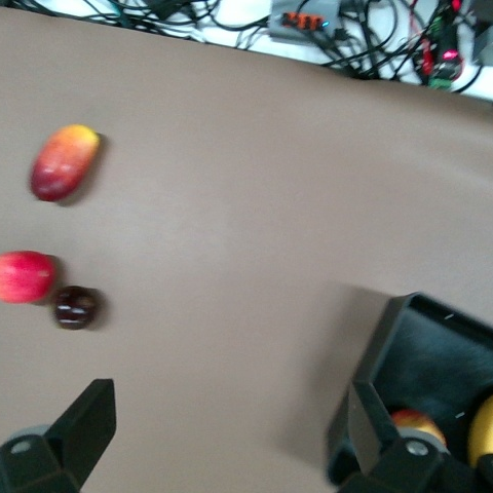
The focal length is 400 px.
Prompt: From the plain red fruit at pixel (17, 276), how far is the mango-like fruit at pixel (65, 158)?
A) 8.1 cm
B) 24.6 cm
C) 11.7 cm
D) 17.0 cm
Response: D

Prompt: The mango-like fruit at pixel (65, 158): how long?
A) 6.9 cm
B) 20.7 cm
C) 12.0 cm
D) 4.0 cm
Response: C

Prompt: camera to the mango-like fruit at pixel (65, 158) distance pls
A) 15.4 cm
B) 23.4 cm
C) 35.6 cm
D) 54.0 cm
Response: D

Prompt: The plain red fruit at pixel (17, 276) is how far from the camera?
A) 102.2 cm
B) 200.5 cm
C) 52.1 cm
Response: C

